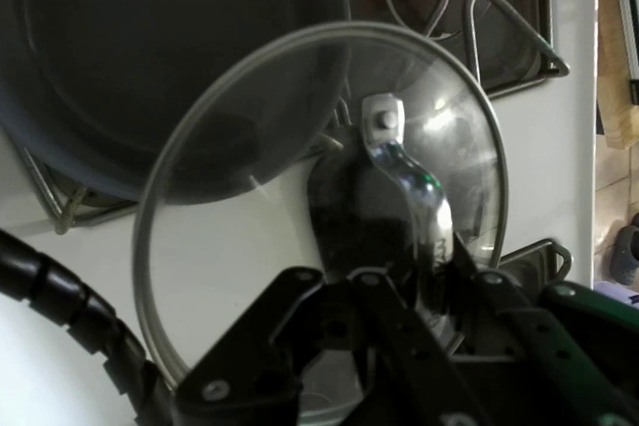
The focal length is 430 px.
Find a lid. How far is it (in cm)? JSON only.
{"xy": [393, 181], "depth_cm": 15.2}
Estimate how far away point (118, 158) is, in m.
0.242
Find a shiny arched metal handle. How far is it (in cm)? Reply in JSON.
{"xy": [383, 123], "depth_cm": 15.7}
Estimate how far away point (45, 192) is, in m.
0.301
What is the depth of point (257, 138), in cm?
16.3
